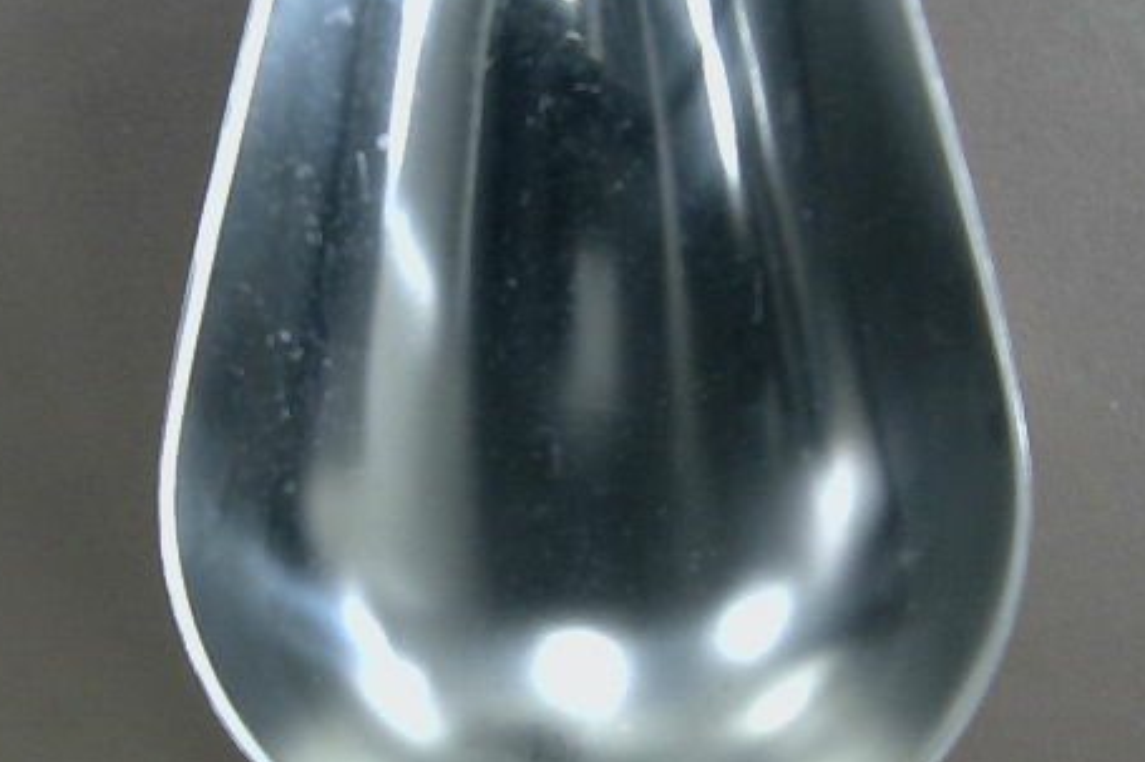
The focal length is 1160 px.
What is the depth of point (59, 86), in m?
0.18
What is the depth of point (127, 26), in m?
0.18
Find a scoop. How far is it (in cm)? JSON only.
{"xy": [595, 458], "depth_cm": 16.0}
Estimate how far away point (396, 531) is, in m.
0.16
